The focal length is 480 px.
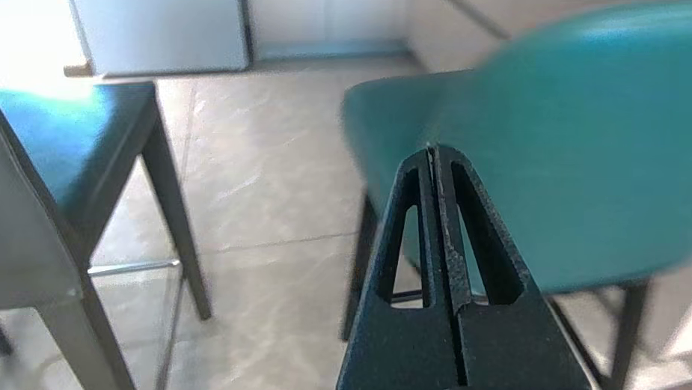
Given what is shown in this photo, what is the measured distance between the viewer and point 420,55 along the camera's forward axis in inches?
84.64

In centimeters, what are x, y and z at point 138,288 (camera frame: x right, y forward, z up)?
(-49.4, 121.1, -22.3)

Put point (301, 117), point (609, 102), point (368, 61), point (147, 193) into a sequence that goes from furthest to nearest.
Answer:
point (368, 61), point (301, 117), point (147, 193), point (609, 102)

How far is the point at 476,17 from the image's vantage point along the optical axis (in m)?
1.547

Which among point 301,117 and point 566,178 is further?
point 301,117

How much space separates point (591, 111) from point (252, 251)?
1.112 metres

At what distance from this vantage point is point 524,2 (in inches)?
49.30

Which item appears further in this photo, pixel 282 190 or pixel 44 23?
pixel 44 23

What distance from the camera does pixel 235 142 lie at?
1738mm

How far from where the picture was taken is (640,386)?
977 millimetres

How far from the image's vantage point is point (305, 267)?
125.8 centimetres

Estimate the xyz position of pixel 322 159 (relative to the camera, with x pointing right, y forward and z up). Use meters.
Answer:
(-0.078, 1.653, 0.122)

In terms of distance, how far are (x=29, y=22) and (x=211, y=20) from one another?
4.001 ft

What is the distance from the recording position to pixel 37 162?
1.906 feet

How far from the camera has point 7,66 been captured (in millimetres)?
2174

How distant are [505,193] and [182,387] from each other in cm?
88.3

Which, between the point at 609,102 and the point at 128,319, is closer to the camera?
the point at 609,102

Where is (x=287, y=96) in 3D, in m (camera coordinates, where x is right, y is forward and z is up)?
(-0.239, 2.024, 0.416)

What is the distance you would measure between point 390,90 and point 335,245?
0.713 meters

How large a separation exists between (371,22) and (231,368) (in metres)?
1.730

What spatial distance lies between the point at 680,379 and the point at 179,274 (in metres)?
1.191

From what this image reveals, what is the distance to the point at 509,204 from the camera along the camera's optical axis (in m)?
0.354

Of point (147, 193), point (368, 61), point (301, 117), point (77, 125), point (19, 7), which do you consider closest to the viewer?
point (77, 125)
